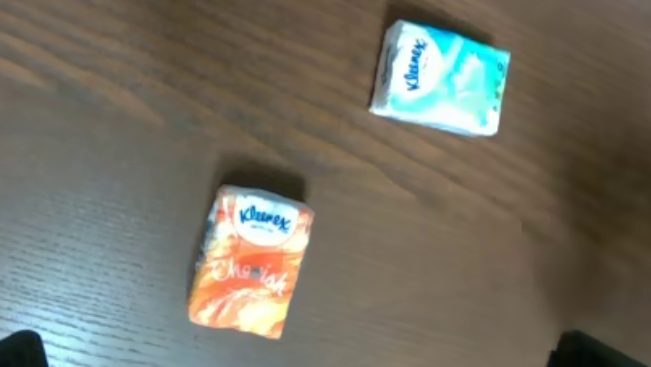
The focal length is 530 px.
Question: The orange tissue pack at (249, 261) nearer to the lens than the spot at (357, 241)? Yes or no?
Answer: yes

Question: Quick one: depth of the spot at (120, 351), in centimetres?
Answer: about 28.8 centimetres

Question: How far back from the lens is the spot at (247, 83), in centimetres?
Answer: about 30.0 centimetres

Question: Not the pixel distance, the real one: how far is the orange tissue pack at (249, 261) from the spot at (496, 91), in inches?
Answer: about 6.8 inches

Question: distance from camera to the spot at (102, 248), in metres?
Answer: about 0.281 metres

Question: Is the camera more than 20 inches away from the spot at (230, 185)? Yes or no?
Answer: no

